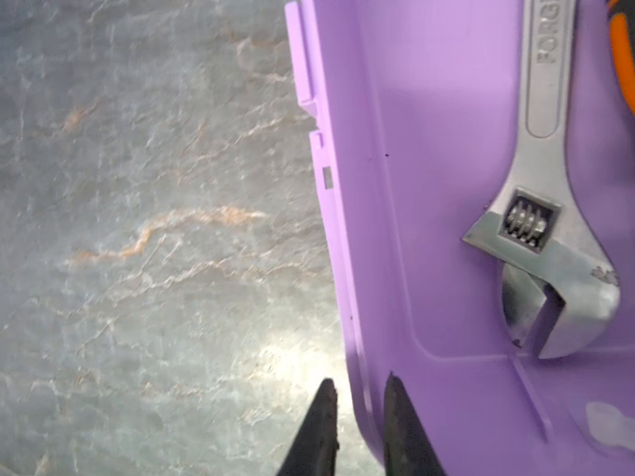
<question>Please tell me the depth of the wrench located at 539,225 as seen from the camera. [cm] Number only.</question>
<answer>12.0</answer>
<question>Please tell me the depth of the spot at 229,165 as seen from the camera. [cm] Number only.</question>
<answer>20.1</answer>
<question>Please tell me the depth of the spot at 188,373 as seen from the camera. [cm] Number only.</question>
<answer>21.6</answer>
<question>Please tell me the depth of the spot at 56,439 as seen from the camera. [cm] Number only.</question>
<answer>26.9</answer>
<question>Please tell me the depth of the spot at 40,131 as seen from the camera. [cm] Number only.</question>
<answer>27.2</answer>
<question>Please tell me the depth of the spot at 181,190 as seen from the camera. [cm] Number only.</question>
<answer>21.6</answer>
